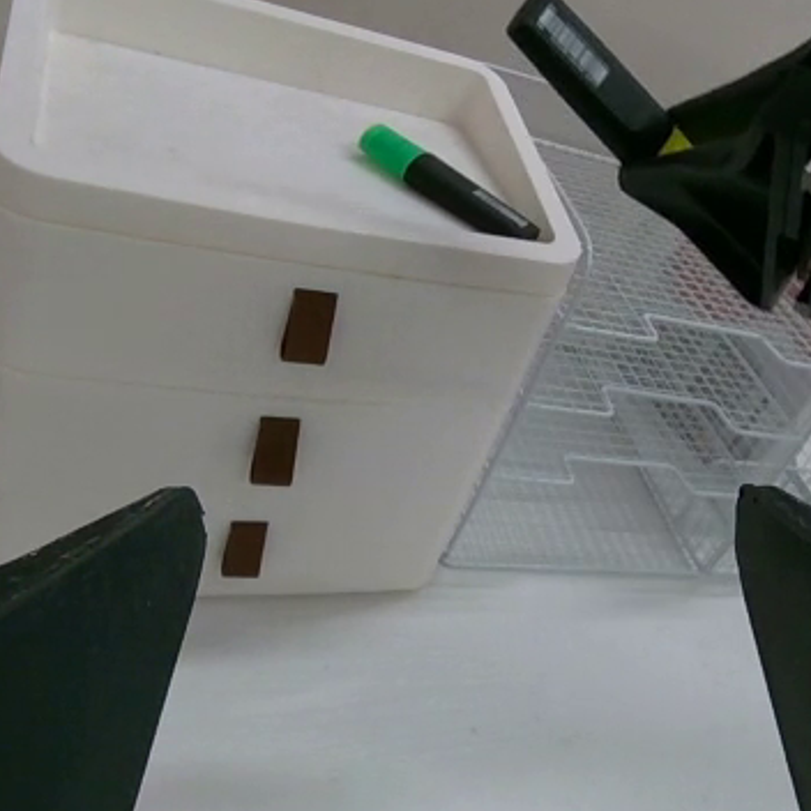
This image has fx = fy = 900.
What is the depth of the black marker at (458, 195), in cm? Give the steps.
Physical size ~ 10.4 cm
Endpoints: (362, 134), (528, 239)
Size in the image = sqrt((528 - 362)**2 + (239 - 134)**2) = 196 px
Depth = focal length * physical size / size in the image = 900 * 10.4 / 196 = 47.8 cm
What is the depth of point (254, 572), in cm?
51.2
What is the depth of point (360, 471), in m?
0.49
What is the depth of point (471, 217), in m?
0.46
